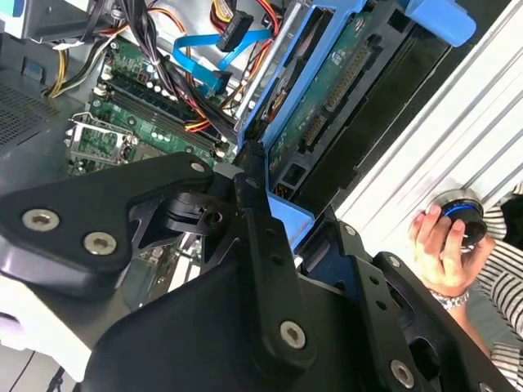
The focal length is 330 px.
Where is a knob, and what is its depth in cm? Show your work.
Position in the image: (460, 204)
Opposite edges: (448, 192), (482, 238)
Size in the image = √((482 − 448)² + (238 − 192)²) = 57 px
Actual size ≈ 7.3 cm
Distance from the camera = focal length × actual size / size in the image = 330 × 7.3 / 57 = 42.3 cm
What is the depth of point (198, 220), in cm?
10.6
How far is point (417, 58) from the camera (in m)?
0.10
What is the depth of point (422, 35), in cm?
9.8
